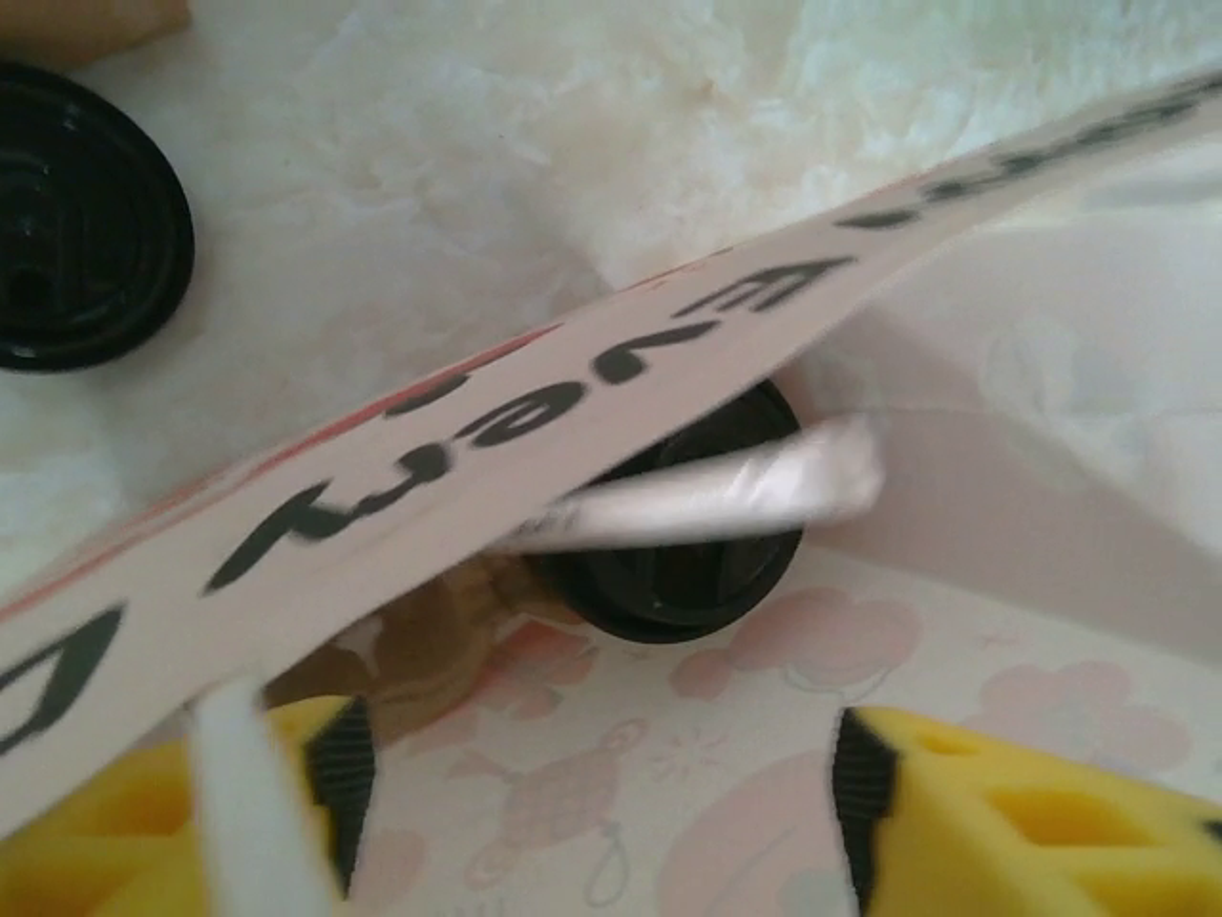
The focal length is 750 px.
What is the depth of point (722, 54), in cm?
33.2
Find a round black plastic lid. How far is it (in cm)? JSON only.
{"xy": [96, 214], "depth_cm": 24.2}
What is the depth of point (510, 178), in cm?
30.7
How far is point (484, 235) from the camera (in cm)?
30.6
